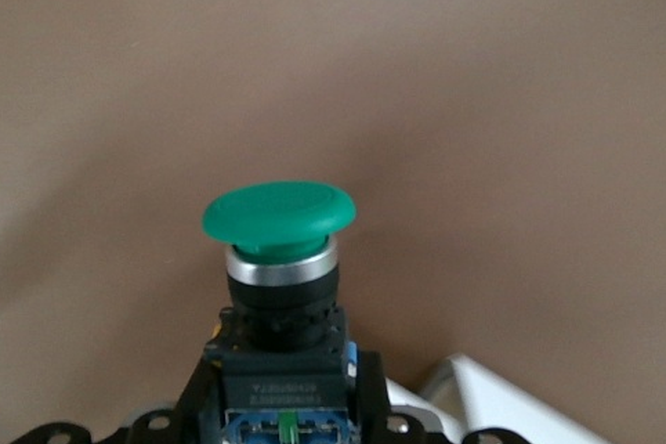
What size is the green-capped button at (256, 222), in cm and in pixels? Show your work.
Actual size: about 3.6 cm
Opposite edges: (203, 222), (348, 222)
Size in the image = 348 - 203 = 145 px
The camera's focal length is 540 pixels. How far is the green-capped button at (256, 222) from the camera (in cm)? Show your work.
Distance from the camera = focal length * actual size / size in the image = 540 * 3.6 / 145 = 13.4 cm
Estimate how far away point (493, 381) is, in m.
0.42
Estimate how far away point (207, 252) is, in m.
0.42
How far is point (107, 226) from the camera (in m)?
0.42
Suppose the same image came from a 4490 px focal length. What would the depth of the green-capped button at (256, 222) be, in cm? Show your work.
Distance from the camera = focal length * actual size / size in the image = 4490 * 3.6 / 145 = 111.5 cm
